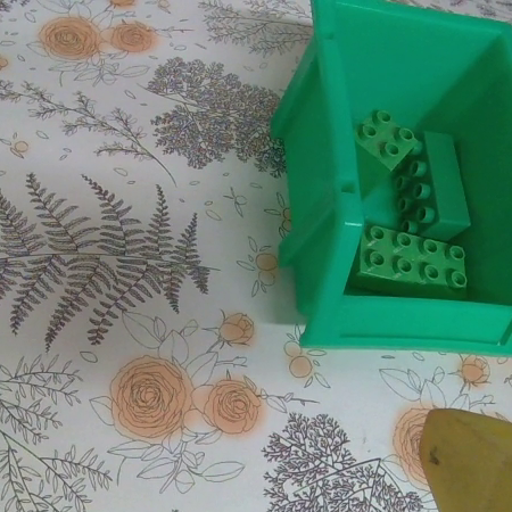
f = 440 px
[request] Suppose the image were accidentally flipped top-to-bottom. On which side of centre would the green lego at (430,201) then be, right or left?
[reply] right
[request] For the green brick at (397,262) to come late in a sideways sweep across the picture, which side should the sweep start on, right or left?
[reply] left
